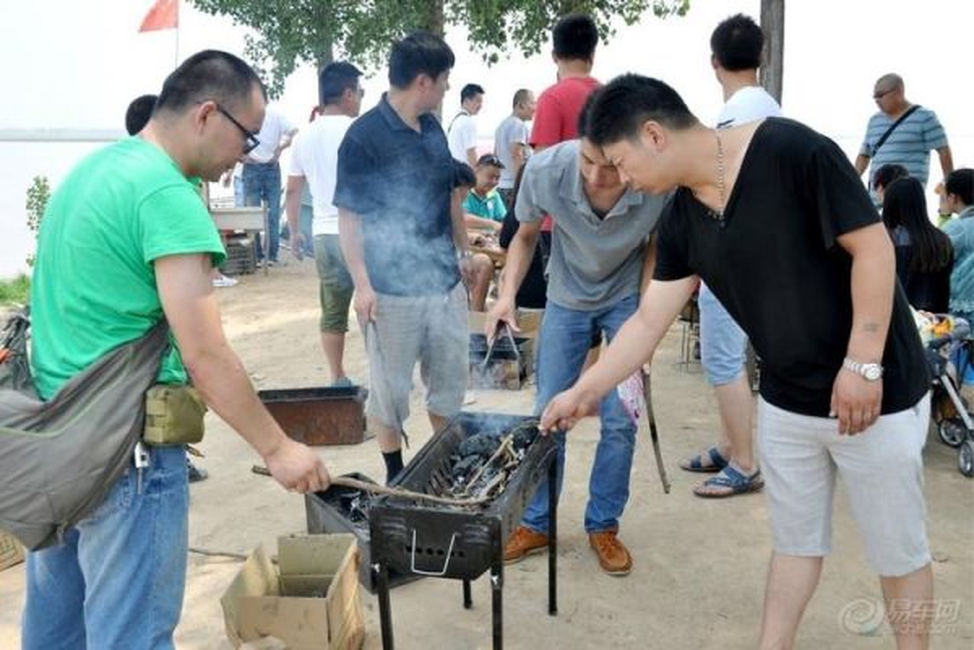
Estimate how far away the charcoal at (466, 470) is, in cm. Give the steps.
Edges: (453, 468), (479, 468)
Actual size ≈ 10.9 cm
Size in pixels = 479 − 453 = 26 px
Focal length ≈ 850 px
Distance from the camera = focal length × actual size / size in pixels = 850 × 10.9 / 26 = 356.3 cm
